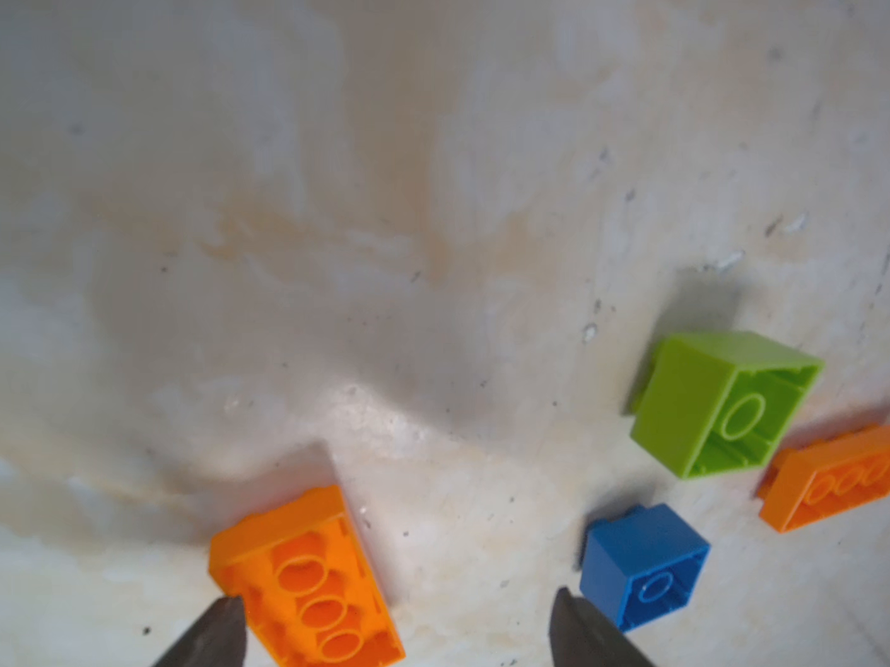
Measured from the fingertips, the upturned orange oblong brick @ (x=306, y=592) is 2.1 cm away.
